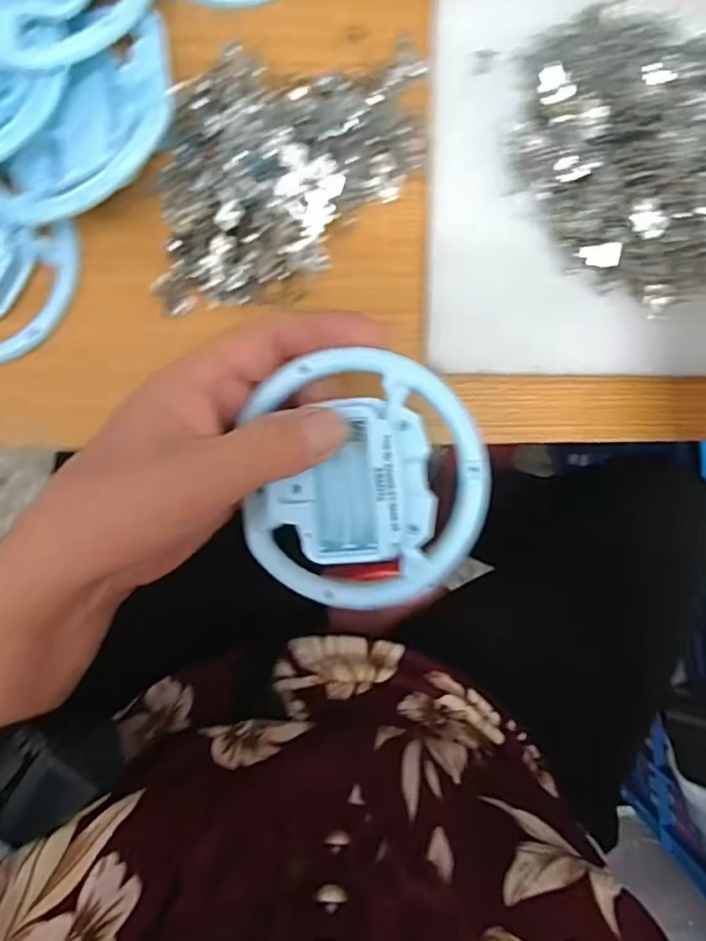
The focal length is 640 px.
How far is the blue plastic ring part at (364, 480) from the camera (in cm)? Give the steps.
Edge pixels: (364, 348), (364, 610)
True size ≈ 10.5 cm
Apparent size = 610 − 348 = 262 px
Distance from the camera = focal length × true size / apparent size = 640 × 10.5 / 262 = 25.6 cm
